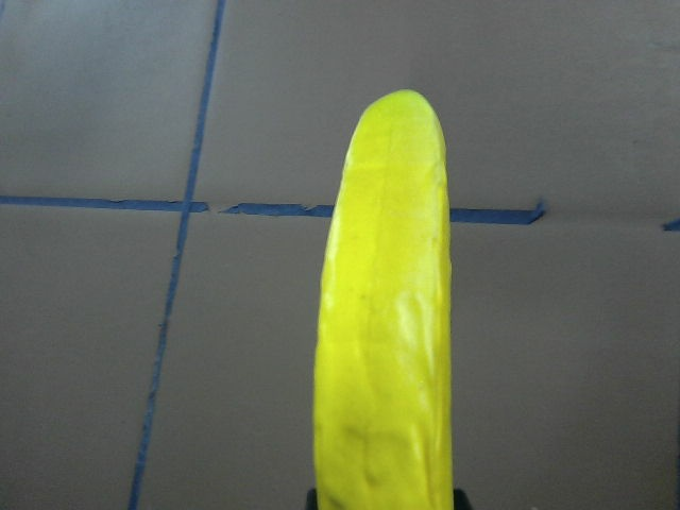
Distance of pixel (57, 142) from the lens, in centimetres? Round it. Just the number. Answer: 57
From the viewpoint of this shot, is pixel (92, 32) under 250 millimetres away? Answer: nope
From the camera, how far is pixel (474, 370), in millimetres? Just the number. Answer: 327
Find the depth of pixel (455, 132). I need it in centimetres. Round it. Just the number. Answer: 36
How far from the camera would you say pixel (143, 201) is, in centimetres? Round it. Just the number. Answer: 49
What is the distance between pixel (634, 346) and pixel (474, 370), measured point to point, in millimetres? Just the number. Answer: 96
